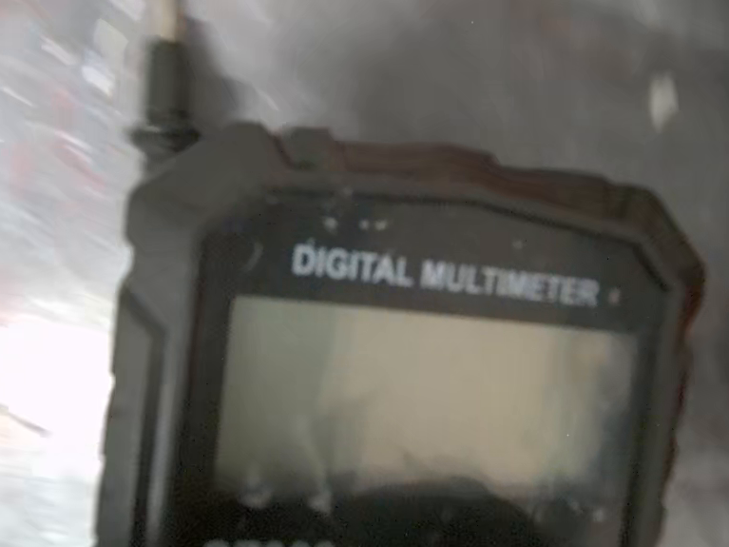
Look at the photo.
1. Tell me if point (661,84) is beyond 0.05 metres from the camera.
yes
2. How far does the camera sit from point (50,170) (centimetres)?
11.3 centimetres
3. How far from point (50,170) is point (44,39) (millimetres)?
21 millimetres
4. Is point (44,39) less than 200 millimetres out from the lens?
yes
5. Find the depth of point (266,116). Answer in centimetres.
11.1 centimetres
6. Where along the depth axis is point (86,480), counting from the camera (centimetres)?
12.5 centimetres
